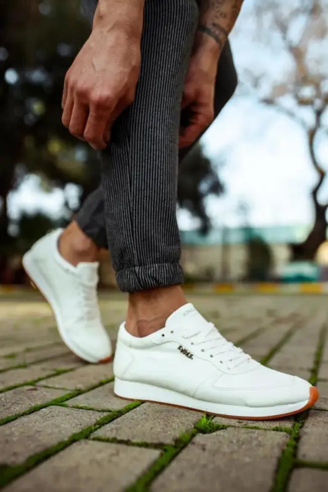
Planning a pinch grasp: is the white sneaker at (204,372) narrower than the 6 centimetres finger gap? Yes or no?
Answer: no
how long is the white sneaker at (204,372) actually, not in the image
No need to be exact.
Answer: around 29 centimetres
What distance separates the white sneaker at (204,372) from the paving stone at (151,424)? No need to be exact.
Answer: around 12 centimetres
